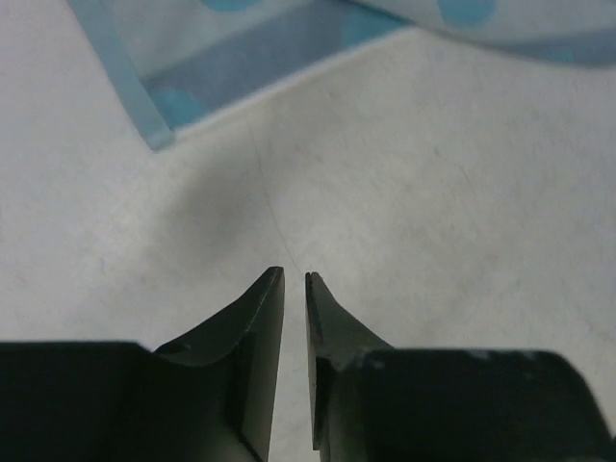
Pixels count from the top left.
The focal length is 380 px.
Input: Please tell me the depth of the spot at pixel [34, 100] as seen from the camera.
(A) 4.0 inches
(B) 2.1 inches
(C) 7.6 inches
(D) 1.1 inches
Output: C
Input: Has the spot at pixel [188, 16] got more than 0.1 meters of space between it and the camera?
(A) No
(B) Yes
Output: B
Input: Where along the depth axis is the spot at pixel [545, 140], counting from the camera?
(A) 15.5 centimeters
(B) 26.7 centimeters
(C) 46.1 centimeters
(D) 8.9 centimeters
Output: B
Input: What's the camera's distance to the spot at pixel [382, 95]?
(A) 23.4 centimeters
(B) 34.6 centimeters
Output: A
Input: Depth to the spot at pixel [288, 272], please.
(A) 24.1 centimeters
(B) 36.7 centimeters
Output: A
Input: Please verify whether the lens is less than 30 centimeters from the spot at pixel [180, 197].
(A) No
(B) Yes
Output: B
